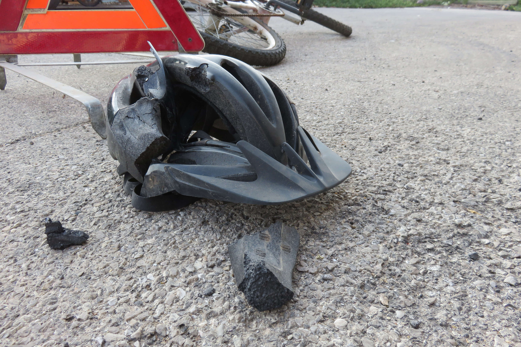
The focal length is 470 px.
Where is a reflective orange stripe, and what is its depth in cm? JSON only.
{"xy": [84, 20], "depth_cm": 84.1}
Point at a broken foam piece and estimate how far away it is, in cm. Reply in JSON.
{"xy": [265, 265], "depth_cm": 44.0}
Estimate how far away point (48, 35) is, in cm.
83.7
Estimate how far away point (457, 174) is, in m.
0.60
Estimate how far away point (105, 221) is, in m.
0.53
